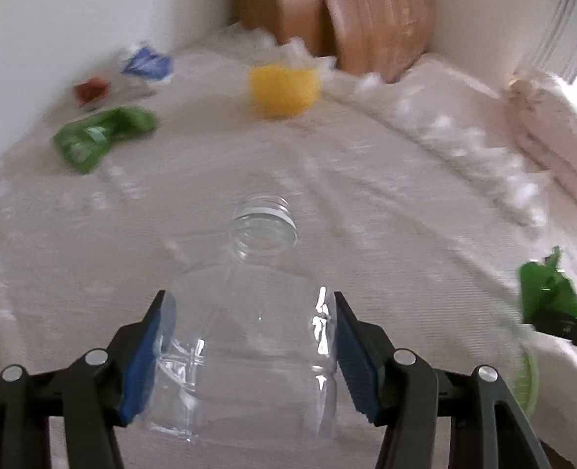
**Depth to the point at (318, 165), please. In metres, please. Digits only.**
0.285

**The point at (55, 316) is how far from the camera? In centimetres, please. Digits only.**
17.3

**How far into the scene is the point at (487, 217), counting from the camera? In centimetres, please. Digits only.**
28.1

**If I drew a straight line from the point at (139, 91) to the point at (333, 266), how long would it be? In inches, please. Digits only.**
12.4

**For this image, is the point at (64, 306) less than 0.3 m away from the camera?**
yes

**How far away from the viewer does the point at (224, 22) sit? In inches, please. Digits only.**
17.3

